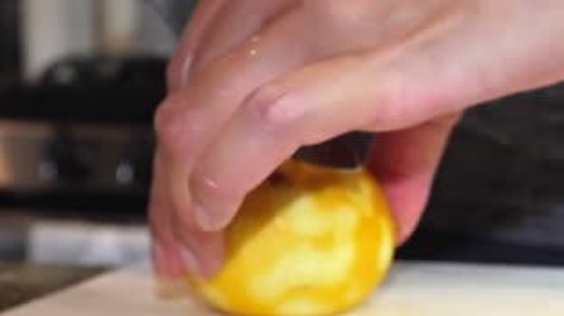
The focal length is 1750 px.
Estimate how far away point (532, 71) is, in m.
0.499
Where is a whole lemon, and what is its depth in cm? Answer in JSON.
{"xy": [304, 246], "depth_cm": 55.4}
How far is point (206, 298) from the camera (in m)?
0.567
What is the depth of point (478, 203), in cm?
69.8
